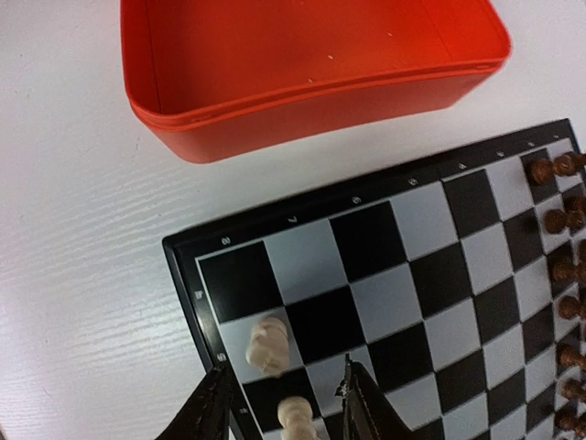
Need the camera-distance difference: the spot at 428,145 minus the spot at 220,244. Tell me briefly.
Around 2.4 centimeters deeper.

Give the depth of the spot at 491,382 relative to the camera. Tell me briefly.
Estimated at 14.2 centimeters.

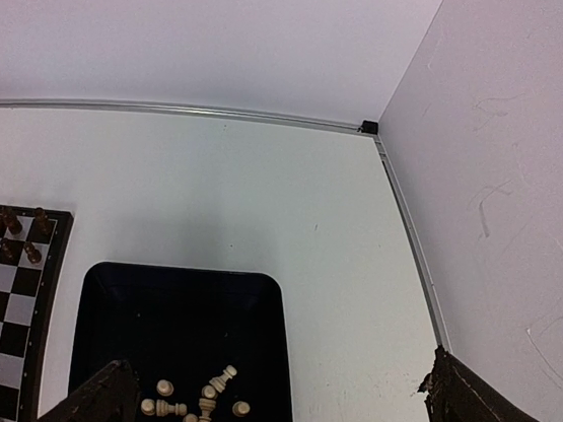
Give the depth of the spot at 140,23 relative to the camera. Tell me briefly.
Estimated at 42.9 centimeters.

